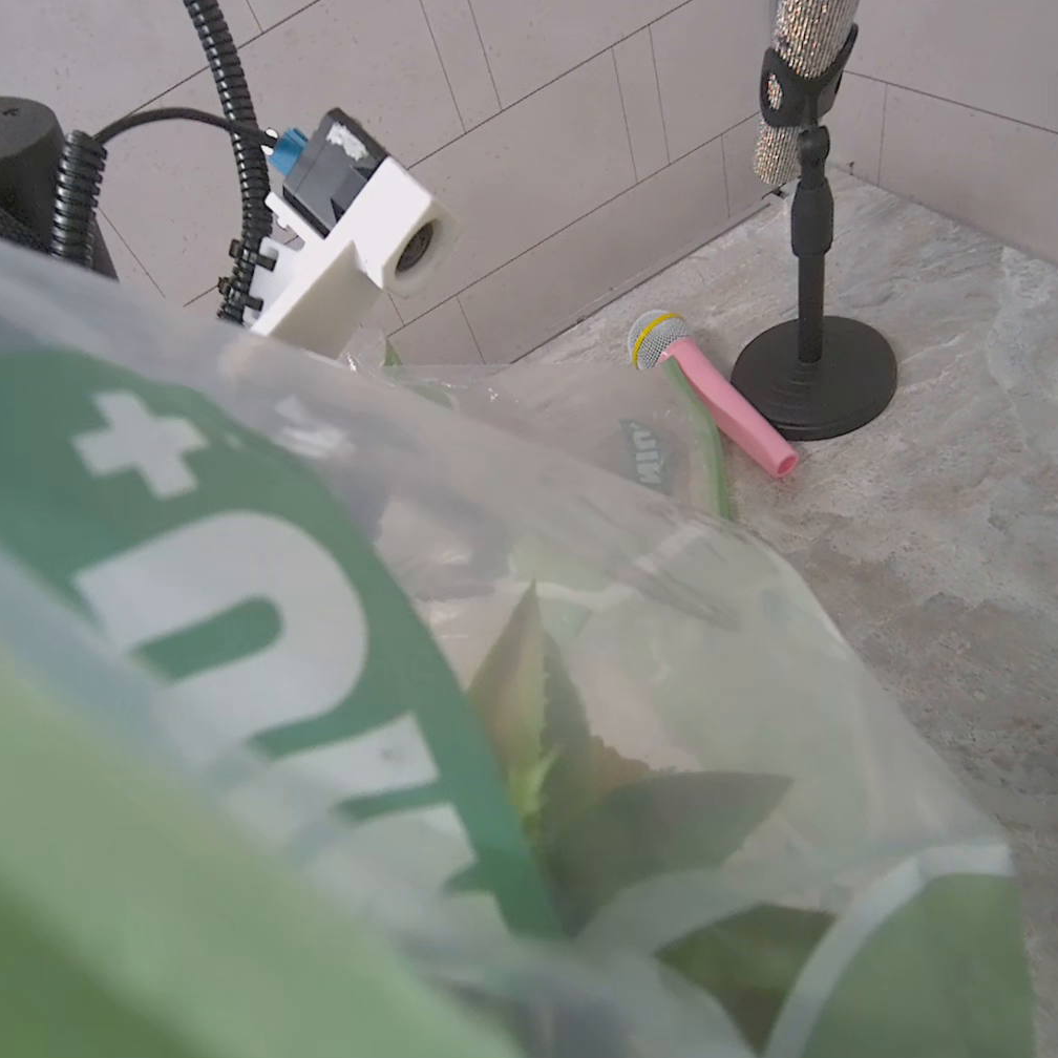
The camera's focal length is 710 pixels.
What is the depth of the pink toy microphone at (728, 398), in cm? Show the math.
True span: about 16.3 cm
Edge pixels: (636, 324), (795, 451)
Apparent span = sqrt((795 - 636)^2 + (451 - 324)^2) = 203 px
Distance from the camera = focal length * true span / apparent span = 710 * 16.3 / 203 = 57.0 cm
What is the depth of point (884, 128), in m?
0.628
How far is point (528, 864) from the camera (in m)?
0.068
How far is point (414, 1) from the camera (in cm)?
56.1
